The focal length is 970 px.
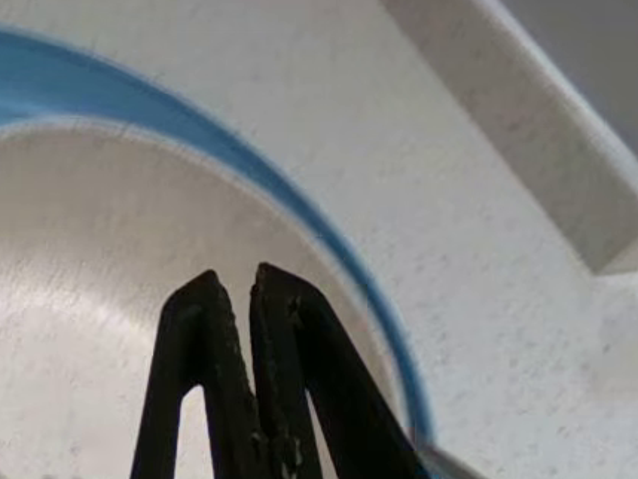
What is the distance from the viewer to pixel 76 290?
0.24m

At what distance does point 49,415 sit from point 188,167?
0.07 meters

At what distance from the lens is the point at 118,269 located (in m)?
0.24

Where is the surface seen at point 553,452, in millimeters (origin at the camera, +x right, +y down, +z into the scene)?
(87, 81, 371)

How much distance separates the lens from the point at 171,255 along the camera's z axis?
24.1 cm

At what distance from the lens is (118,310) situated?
241 mm

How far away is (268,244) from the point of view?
9.41 inches

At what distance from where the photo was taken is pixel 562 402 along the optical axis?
402 millimetres

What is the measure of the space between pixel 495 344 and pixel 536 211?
13.8 centimetres

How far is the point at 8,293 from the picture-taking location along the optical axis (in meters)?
0.22

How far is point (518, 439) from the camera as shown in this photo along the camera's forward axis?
1.186 ft

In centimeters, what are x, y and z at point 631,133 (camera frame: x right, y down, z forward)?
(15.0, -5.0, 50.9)

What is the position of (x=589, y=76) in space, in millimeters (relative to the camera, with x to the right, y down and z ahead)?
(132, -80, 520)

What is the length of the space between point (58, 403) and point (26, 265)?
3.4 cm

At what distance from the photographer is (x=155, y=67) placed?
386 millimetres

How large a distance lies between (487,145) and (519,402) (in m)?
0.20

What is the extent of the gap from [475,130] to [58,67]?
0.984 feet
